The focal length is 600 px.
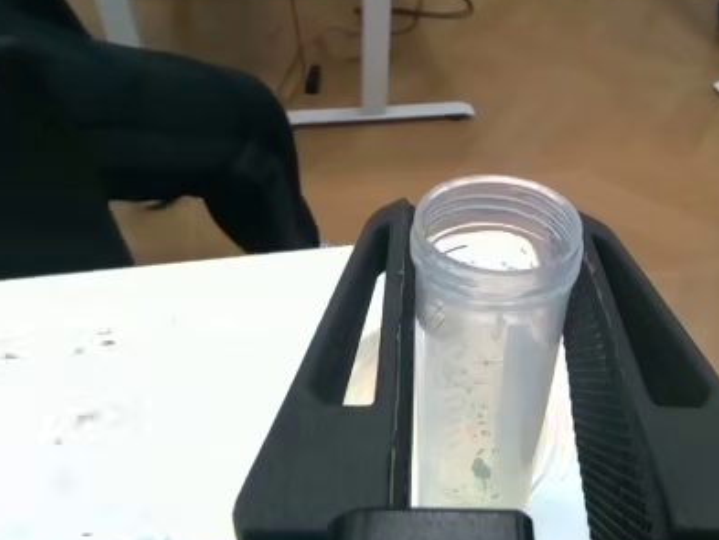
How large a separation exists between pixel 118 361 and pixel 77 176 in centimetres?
45.7

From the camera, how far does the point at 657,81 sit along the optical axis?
186.3 centimetres

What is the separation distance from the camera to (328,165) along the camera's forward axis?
1561 millimetres

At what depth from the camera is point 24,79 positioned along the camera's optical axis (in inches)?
24.00

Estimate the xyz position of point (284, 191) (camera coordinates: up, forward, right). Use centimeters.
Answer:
(11.8, 90.7, -10.8)

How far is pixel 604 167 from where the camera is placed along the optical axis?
155.5 cm

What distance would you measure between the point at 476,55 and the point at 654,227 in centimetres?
90.1

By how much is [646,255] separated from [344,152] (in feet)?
2.67

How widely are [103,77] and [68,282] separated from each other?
1.506 feet

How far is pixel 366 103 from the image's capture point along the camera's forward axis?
1623 mm

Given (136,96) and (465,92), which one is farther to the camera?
(465,92)

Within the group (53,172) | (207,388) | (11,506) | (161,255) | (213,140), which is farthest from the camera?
(161,255)

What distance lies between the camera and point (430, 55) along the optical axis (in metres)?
1.95

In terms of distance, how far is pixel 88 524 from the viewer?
0.26 meters

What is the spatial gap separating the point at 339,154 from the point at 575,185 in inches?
24.79

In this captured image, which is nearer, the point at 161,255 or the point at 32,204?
the point at 32,204

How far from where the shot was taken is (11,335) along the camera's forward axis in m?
0.32

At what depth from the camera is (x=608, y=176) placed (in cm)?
153.1

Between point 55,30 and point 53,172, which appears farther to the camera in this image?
point 55,30

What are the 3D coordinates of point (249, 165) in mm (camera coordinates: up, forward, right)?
(141, 827, -145)

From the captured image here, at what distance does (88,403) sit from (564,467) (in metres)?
0.22

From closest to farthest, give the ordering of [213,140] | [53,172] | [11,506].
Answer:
1. [11,506]
2. [53,172]
3. [213,140]

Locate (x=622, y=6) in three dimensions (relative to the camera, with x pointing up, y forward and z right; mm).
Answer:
(1063, 2236, 1058)
